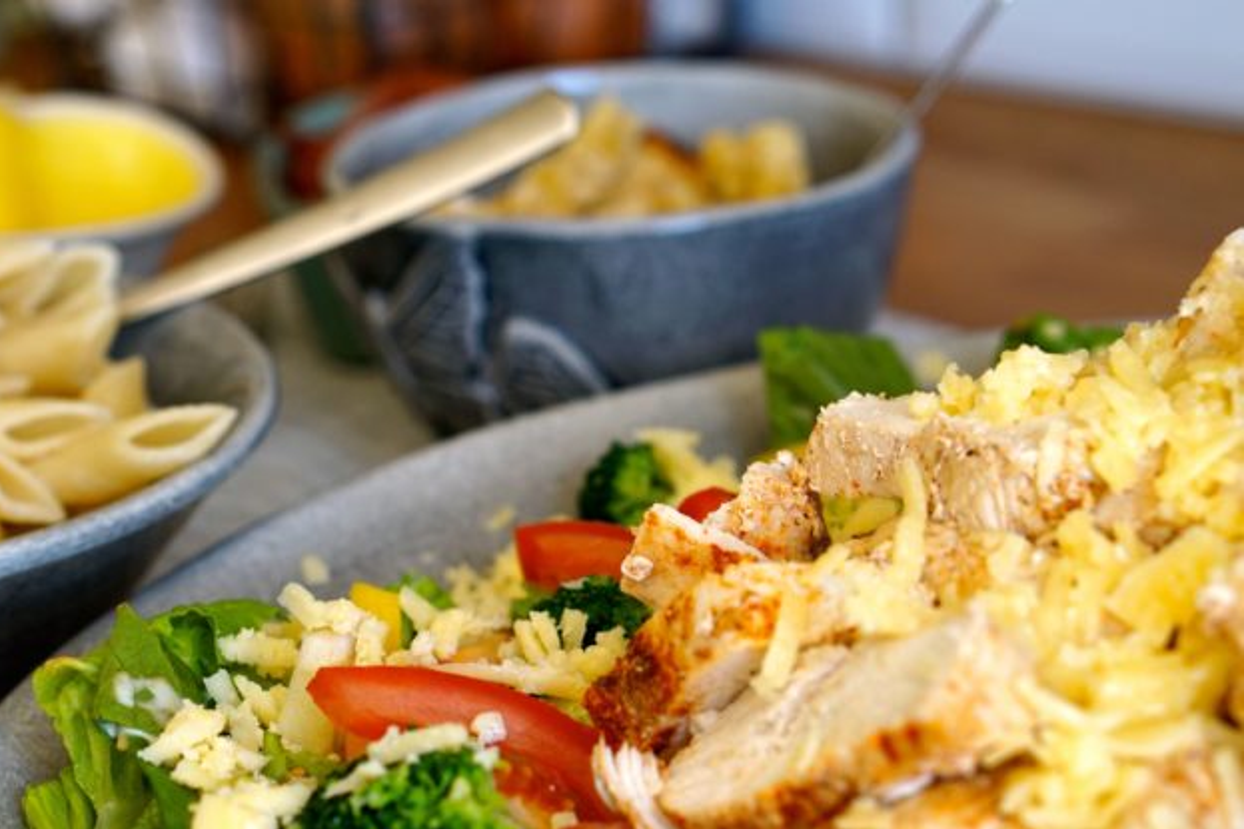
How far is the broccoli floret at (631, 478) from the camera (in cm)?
59.8
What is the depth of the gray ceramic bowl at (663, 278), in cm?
72.3
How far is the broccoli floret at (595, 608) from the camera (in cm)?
55.0
